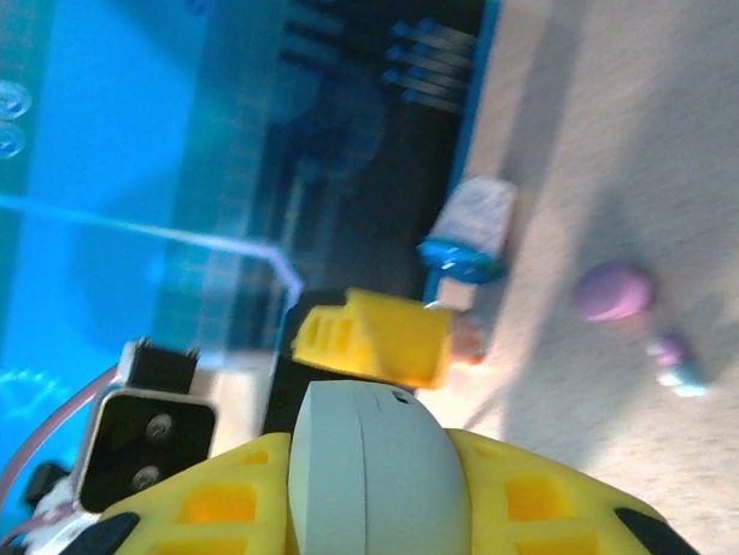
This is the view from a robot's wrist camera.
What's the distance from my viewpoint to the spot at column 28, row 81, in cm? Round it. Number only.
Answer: 62
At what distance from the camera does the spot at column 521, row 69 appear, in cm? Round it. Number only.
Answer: 60
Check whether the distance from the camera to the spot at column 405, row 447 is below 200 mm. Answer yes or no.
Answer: yes
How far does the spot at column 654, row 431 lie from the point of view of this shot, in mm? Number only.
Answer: 315
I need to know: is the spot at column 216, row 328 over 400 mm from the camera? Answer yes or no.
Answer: yes
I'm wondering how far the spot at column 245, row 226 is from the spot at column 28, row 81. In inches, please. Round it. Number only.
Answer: 13
